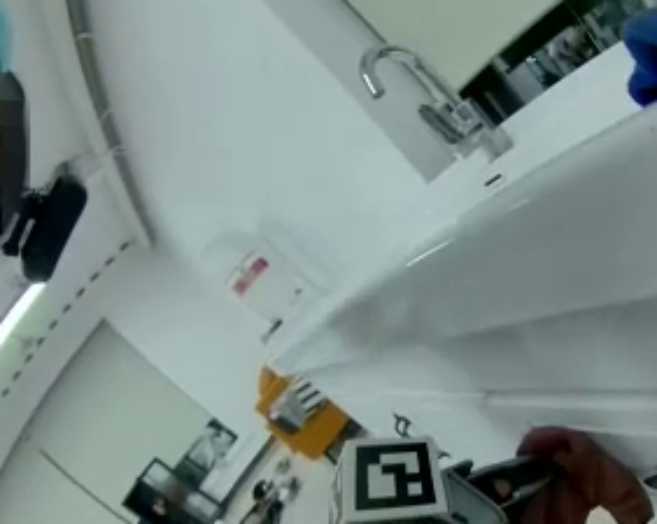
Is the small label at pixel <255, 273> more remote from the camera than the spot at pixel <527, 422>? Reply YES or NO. YES.
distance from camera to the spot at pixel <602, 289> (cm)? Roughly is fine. Approx. 9 centimetres.
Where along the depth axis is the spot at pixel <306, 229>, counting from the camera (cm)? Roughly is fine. Approx. 143 centimetres.
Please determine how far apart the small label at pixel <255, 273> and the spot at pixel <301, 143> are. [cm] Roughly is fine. Approx. 71 centimetres.
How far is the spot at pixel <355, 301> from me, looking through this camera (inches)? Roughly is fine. Approx. 10 inches.
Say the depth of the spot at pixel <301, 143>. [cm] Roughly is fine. Approx. 110 centimetres.
